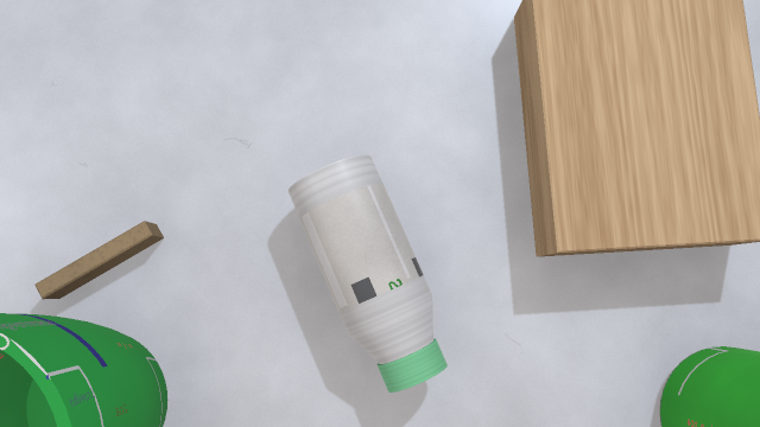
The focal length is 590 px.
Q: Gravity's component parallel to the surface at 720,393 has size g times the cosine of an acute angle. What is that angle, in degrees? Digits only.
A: 0
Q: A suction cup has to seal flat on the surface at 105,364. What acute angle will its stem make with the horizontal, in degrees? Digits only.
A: 3
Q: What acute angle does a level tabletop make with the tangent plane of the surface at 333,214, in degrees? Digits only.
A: 16
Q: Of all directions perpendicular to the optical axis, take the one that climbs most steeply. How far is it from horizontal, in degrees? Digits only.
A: 7
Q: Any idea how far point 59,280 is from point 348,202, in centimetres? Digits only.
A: 15
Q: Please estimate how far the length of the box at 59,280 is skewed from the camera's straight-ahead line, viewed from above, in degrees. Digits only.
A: 55
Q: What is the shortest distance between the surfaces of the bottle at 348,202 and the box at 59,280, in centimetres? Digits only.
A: 7
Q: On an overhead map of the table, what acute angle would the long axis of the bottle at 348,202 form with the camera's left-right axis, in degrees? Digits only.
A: 67
